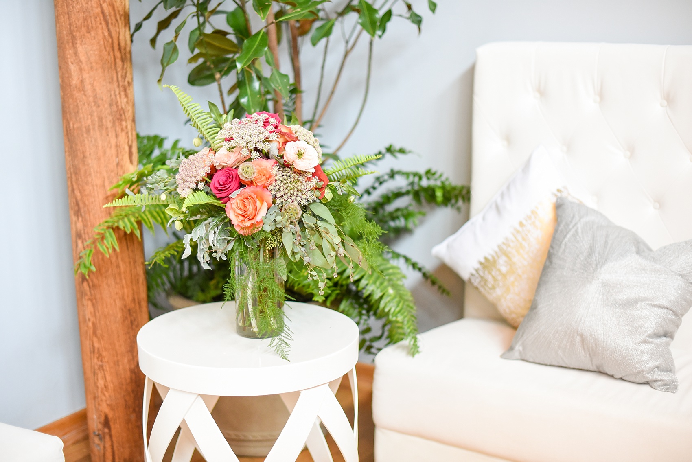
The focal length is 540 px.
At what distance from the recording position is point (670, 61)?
1456 millimetres

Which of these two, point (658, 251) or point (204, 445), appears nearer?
point (204, 445)

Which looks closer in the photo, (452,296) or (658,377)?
(658,377)

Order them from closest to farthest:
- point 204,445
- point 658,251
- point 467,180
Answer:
point 204,445
point 658,251
point 467,180

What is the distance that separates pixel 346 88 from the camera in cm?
213

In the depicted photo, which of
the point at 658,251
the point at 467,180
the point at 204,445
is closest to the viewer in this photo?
the point at 204,445

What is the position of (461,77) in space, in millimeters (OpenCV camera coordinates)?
(405, -538, 1886)

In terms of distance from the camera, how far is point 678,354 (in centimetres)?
139

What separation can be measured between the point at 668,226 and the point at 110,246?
1.52 m

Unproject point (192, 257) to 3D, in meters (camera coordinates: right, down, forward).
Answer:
(-0.55, 0.10, 1.95)

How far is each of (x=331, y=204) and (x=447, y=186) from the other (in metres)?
0.72

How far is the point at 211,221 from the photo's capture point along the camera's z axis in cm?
108

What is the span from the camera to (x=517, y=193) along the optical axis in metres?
1.55

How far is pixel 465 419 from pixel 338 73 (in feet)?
4.22

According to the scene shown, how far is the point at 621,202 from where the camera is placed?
1.55 metres

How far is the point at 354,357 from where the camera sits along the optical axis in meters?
1.18

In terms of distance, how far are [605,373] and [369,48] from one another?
1.39 metres

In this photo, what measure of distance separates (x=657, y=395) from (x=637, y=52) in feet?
3.04

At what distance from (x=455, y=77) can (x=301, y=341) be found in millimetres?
1161

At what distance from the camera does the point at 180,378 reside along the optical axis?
1.05 m

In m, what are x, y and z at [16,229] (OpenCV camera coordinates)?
(-0.95, 0.00, 1.55)

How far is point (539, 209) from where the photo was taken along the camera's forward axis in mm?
1504

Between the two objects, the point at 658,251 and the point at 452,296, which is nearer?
the point at 658,251
